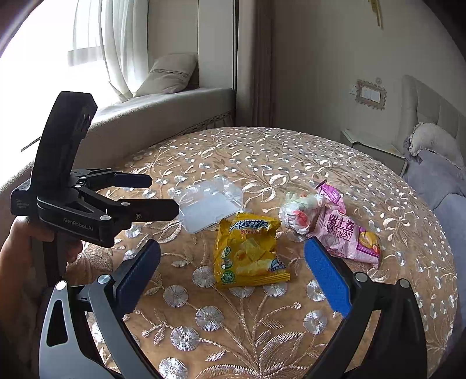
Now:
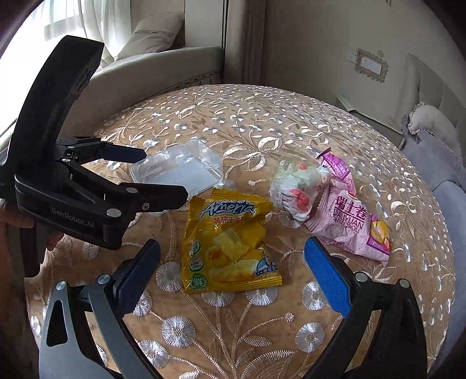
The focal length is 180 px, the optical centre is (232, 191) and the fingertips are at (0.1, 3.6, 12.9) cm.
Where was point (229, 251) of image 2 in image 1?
[251, 253]
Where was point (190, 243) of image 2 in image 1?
[222, 249]
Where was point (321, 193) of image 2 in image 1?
[318, 214]
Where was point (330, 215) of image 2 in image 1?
[324, 228]
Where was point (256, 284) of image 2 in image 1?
[271, 279]
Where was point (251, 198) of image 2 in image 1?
[266, 218]
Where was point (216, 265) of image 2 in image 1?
[242, 263]
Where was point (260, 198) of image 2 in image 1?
[272, 218]
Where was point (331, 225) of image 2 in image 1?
[325, 236]
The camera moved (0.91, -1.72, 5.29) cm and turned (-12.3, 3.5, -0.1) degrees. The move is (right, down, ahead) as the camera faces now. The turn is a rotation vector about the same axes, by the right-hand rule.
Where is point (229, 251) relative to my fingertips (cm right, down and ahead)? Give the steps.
Match in image 1: (251, 253)
Lens distortion: small
Corrected for the turn = (251, 253) rotated by (12.3, -3.5, 0.1) degrees = (239, 212)
Disparity in y = 212 - 251 = -39 px
Pixels from centre = 212 - 191 = 21 px
Depth = (focal length * move down - pixels from centre * move ahead) / disparity = (180 * (-1.72) - 21 * 5.29) / (-39) = (-309.6 - 111.09) / (-39) = -420.69 / (-39) = 10.8 cm
Right of the camera = (x - centre x) * depth / focal length = (229 - 232) * 10.8 / 180 = -0.2 cm
Down from the camera = (y - centre y) * depth / focal length = (251 - 191) * 10.8 / 180 = 3.6 cm
Offset = (right, down, depth) - fingertips = (-0.2, 3.6, 10.8) - (0.1, 3.6, 12.9) = (-0.3, 0.0, -2.1) cm
If I closed now, would that point be between the fingertips? yes
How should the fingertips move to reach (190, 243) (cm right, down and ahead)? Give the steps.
Match in image 1: (222, 249)
Lens distortion: small
Corrected for the turn = (222, 249) rotated by (12.3, -3.5, 0.1) degrees = (211, 209)
Disparity in y = 209 - 243 = -34 px
Pixels from centre = 209 - 191 = 18 px
Depth = (focal length * move down - pixels from centre * move ahead) / disparity = (180 * (-1.72) - 18 * 5.29) / (-34) = (-309.6 - 95.22) / (-34) = -404.82 / (-34) = 11.9 cm
Right of the camera: about -2.9 cm
Down from the camera: about 3.6 cm
Offset = (right, down, depth) - fingertips = (-2.9, 3.6, 11.9) - (0.1, 3.6, 12.9) = (-3.0, 0.0, -1.0) cm
If I closed now, would that point be between the fingertips? maybe
